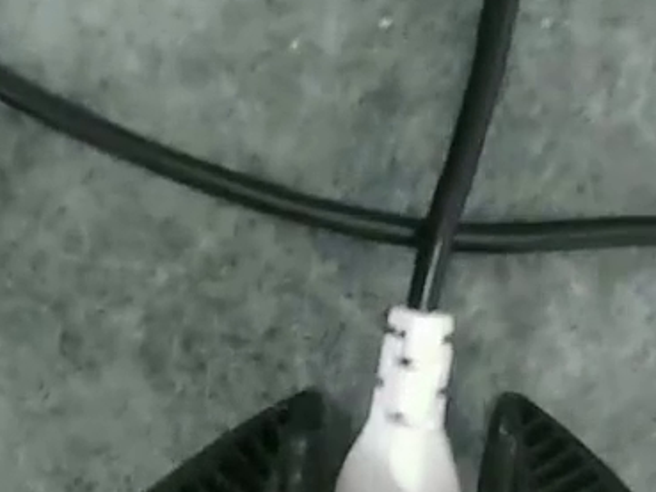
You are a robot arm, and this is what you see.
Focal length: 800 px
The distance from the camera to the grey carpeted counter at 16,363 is 114 mm.
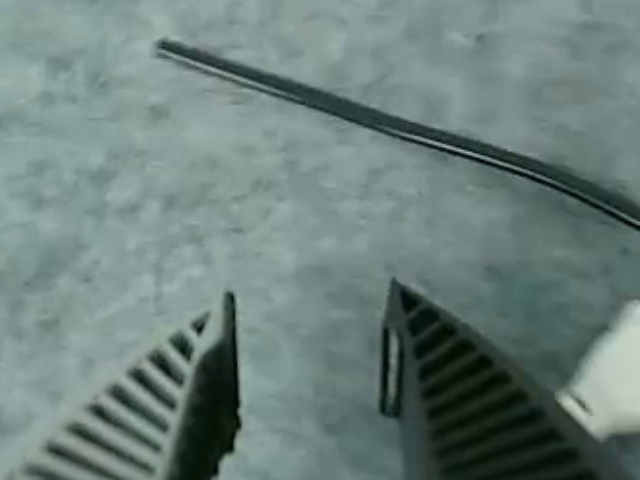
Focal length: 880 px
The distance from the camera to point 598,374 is 180 mm.
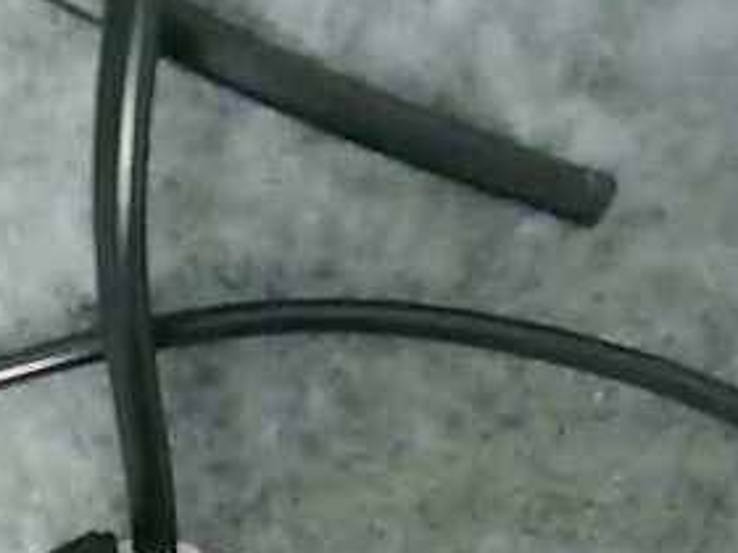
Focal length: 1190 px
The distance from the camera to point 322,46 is 112 mm.
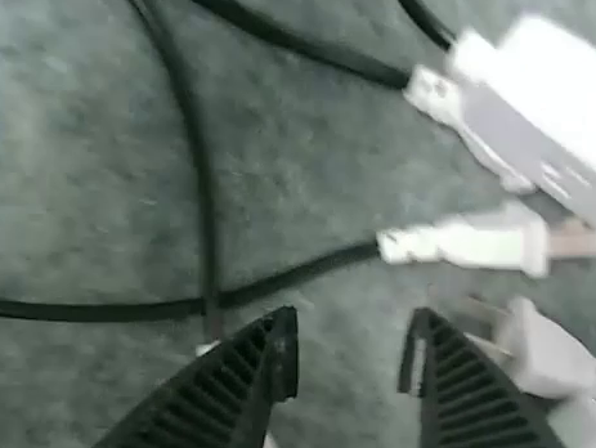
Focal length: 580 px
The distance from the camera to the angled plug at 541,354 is 133 mm.
